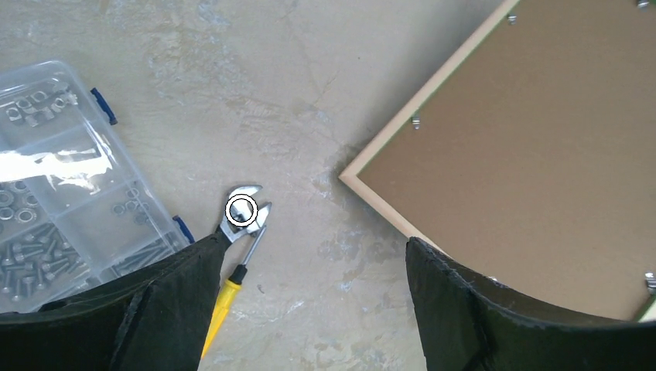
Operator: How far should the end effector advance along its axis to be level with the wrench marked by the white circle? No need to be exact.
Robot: ~5 inches
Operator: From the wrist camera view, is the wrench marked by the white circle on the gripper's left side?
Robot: yes
